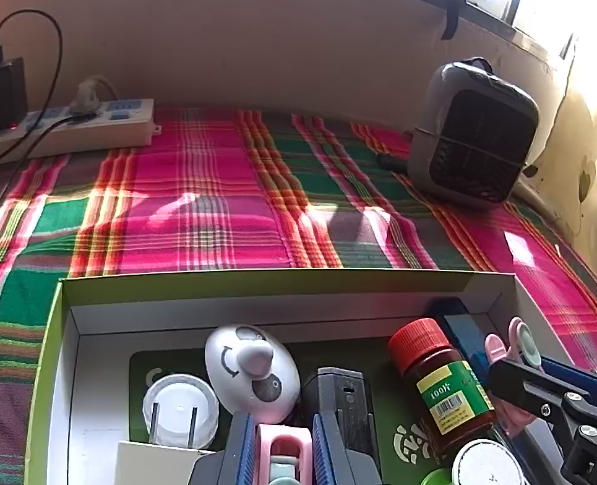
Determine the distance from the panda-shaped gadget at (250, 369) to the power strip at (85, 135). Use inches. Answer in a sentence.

I get 10.9 inches.

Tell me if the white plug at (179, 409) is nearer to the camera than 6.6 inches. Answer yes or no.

yes

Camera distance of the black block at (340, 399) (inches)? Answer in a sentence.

That's 5.2 inches.

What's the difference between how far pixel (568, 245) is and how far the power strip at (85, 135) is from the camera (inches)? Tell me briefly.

3.5 inches.

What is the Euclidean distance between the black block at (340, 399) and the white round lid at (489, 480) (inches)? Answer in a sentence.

I get 2.5 inches.

